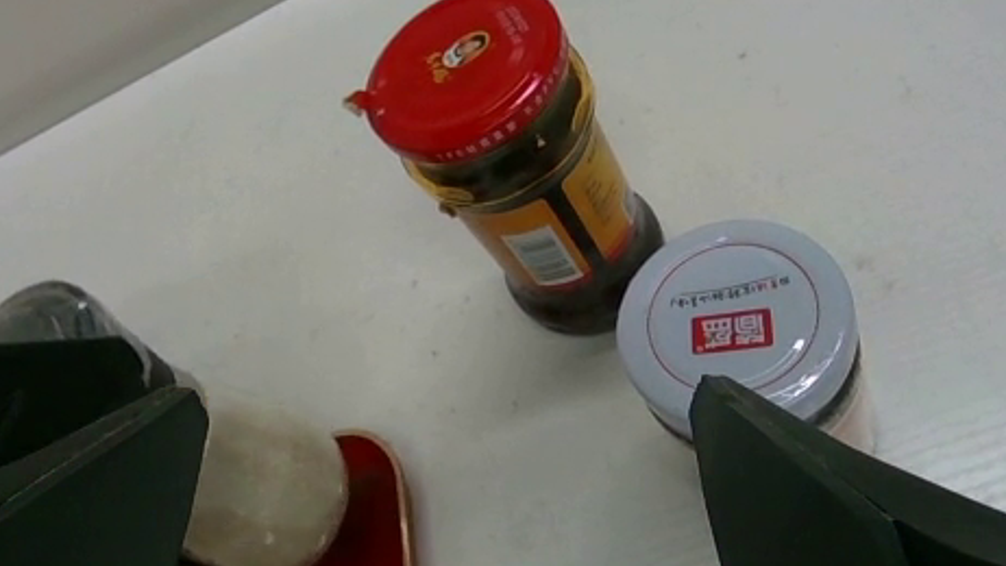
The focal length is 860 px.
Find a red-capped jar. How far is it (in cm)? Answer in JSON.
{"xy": [482, 96], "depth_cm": 24.7}
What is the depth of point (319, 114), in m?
0.499
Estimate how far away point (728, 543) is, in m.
0.130
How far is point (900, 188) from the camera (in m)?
0.324
